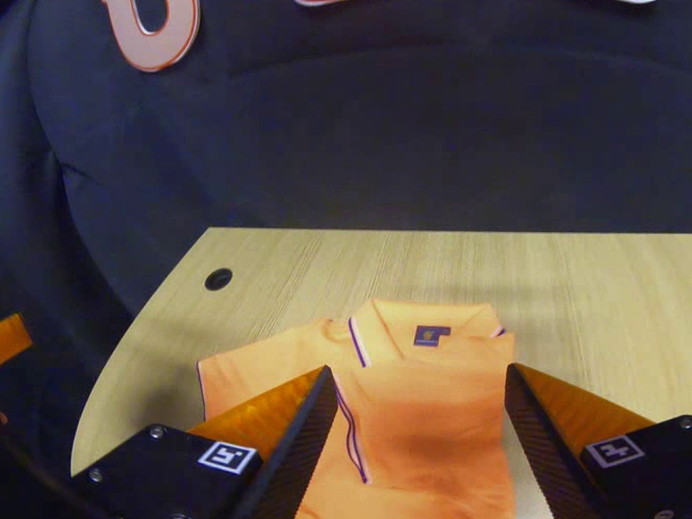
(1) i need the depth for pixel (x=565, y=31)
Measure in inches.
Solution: 7.3in
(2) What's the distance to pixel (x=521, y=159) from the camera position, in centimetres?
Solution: 33.6cm
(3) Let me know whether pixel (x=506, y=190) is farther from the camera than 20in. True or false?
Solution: False
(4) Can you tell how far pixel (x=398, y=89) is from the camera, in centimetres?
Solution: 31.1cm
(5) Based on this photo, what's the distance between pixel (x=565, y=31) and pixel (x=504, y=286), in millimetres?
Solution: 343mm
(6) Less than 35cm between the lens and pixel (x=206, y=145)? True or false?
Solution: False
